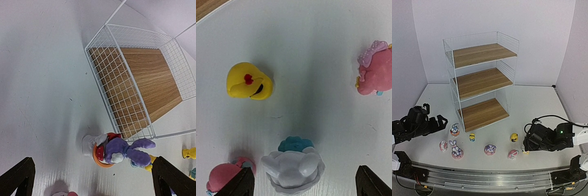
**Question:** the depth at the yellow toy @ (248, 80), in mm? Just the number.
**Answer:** 137

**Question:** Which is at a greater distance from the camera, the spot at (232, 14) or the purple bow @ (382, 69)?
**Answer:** spot at (232, 14)

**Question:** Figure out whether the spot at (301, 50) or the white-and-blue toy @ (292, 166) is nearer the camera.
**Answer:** white-and-blue toy @ (292, 166)

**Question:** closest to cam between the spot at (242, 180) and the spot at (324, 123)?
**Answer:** spot at (242, 180)

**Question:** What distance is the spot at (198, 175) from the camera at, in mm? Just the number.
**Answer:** 191

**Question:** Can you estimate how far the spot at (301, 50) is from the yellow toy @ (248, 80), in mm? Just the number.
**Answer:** 80

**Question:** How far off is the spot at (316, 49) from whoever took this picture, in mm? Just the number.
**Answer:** 184

